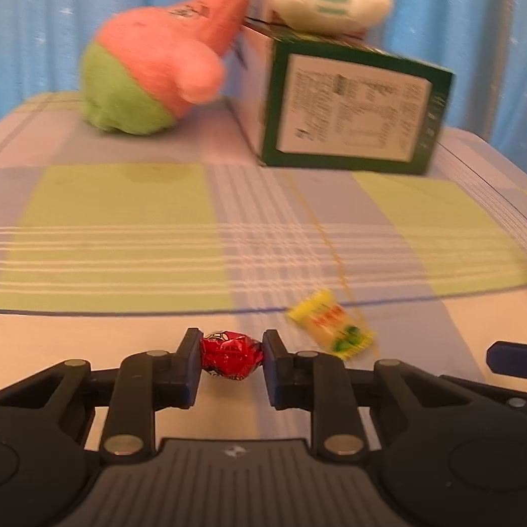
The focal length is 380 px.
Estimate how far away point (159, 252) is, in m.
0.245
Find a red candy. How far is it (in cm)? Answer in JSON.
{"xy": [231, 355], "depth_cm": 13.5}
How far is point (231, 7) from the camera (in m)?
0.374
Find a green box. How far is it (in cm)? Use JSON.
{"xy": [312, 101], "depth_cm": 32.1}
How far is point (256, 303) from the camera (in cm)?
22.0
